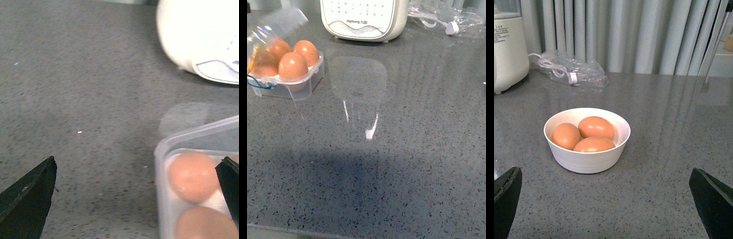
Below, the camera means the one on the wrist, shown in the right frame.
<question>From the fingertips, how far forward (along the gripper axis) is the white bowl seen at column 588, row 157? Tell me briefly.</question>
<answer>Looks like 12 cm.</answer>
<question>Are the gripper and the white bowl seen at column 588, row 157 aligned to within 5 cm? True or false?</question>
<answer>False.</answer>
